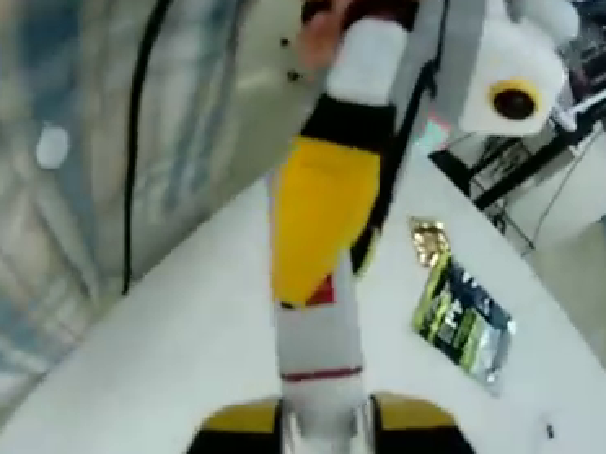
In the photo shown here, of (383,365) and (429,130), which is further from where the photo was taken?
(429,130)

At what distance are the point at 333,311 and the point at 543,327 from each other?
0.482 meters

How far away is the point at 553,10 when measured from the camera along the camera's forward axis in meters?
0.104

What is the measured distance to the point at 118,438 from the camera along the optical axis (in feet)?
0.597

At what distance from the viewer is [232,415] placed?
87 millimetres

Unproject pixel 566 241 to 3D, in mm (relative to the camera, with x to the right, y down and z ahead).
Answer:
(2048, 87, 2093)

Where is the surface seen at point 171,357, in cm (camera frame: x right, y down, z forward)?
(-9.9, 9.5, 22.8)

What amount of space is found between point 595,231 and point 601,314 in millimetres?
1073

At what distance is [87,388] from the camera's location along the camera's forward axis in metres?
0.191

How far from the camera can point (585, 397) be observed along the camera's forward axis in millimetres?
381

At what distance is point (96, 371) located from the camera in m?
0.200

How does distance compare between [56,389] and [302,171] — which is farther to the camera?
[56,389]

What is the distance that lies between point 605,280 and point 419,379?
3293 mm

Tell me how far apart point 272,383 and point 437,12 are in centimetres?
26.3

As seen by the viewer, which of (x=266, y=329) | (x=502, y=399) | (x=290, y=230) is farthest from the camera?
(x=502, y=399)

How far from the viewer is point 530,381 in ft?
1.141

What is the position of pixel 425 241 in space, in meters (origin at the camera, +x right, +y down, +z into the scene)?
(0.144, 0.016, 0.383)

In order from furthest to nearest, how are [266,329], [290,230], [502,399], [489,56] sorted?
[502,399], [266,329], [489,56], [290,230]

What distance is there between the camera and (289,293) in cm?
9.4

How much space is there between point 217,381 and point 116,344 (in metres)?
0.082

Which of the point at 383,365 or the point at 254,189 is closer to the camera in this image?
the point at 383,365

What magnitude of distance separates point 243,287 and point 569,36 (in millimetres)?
284

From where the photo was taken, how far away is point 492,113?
0.144 metres
